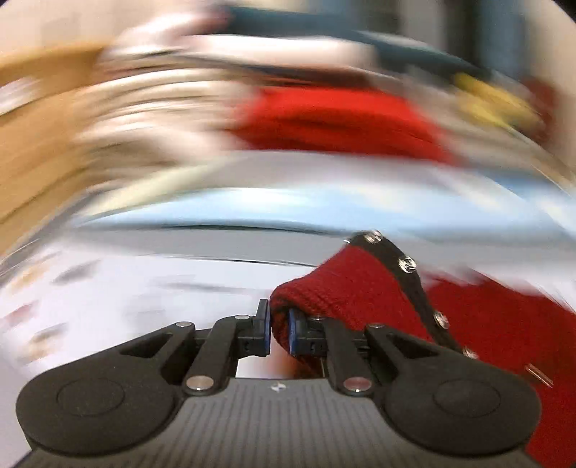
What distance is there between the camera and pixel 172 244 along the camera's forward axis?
1.759ft

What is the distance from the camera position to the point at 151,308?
0.385 metres

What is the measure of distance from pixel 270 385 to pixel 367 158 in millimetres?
628

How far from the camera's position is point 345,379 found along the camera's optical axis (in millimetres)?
62

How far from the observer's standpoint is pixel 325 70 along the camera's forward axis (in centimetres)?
60.0

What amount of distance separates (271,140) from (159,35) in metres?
0.545

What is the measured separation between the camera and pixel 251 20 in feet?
2.096

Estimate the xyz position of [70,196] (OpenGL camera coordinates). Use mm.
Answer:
(-754, 156, -731)

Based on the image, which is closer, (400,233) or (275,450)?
(275,450)

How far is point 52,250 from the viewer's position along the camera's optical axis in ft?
1.720

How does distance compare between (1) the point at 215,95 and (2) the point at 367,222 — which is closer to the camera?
(2) the point at 367,222

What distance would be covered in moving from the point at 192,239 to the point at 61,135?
666 mm

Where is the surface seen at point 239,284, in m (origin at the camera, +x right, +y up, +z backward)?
(-0.067, -0.072, -0.429)

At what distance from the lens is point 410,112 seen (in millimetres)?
581

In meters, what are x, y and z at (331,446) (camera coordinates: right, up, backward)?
(0.010, -0.040, -0.040)

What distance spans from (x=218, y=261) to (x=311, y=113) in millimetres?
385

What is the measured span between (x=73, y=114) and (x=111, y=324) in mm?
798

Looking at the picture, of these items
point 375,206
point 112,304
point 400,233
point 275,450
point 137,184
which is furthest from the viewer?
point 137,184

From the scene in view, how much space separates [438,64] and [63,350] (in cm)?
108.7

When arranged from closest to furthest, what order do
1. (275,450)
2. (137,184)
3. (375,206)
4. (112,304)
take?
(275,450), (112,304), (375,206), (137,184)

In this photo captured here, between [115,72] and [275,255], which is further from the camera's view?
[115,72]

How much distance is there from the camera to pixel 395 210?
0.576 m

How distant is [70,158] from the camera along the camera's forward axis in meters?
0.696
